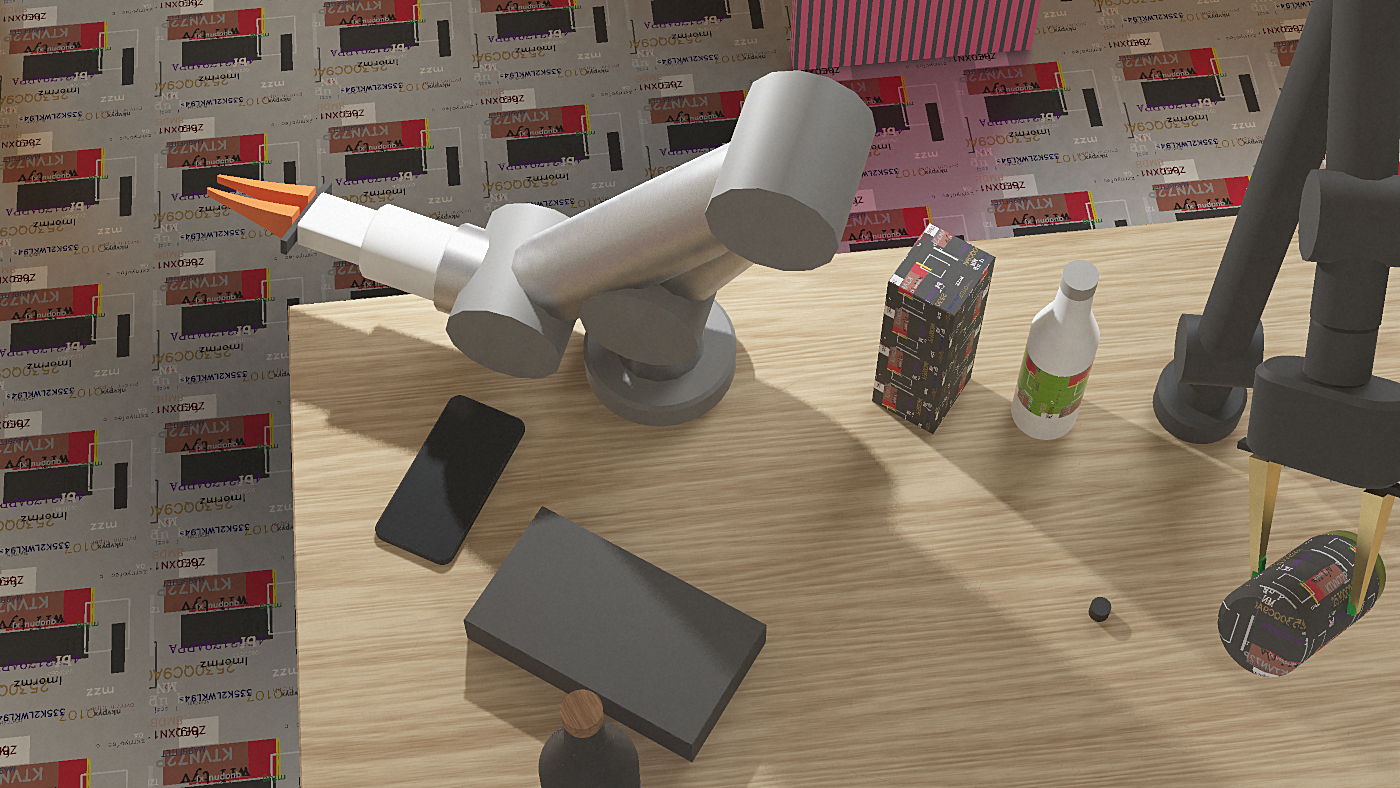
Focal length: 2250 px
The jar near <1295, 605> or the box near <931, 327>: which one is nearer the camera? the jar
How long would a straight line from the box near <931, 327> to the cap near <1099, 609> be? around 0.29 m
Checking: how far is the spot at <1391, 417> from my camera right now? around 1.49 m
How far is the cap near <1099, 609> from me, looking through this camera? around 1.94 m
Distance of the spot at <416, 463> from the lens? around 2.02 m
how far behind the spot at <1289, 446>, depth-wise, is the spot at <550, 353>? around 0.43 m
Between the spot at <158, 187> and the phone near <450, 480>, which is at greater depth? the spot at <158, 187>
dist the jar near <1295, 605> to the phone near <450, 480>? around 0.80 m
